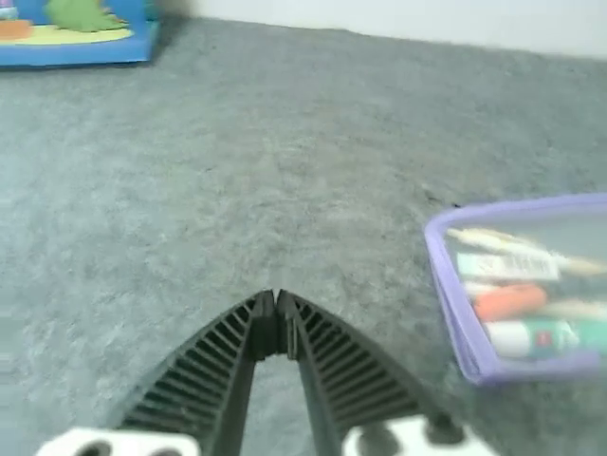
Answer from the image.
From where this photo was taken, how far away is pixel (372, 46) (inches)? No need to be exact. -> ~17 in
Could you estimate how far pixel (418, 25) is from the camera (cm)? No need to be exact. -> ~44 cm
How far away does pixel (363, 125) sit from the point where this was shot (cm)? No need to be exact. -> ~37 cm
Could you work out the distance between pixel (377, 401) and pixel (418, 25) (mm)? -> ~444 mm
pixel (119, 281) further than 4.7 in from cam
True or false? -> true
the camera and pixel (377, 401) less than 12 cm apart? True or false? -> true
